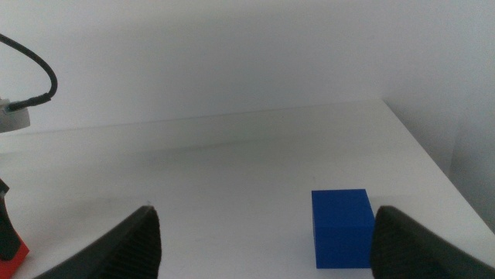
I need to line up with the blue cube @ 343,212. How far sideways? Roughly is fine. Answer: Right 7 cm
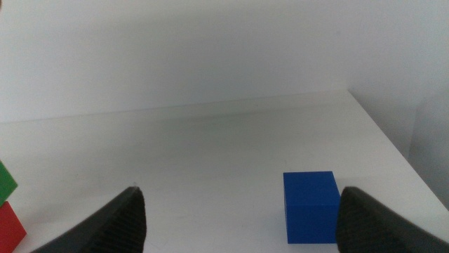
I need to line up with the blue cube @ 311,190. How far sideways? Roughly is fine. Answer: Right 8 cm
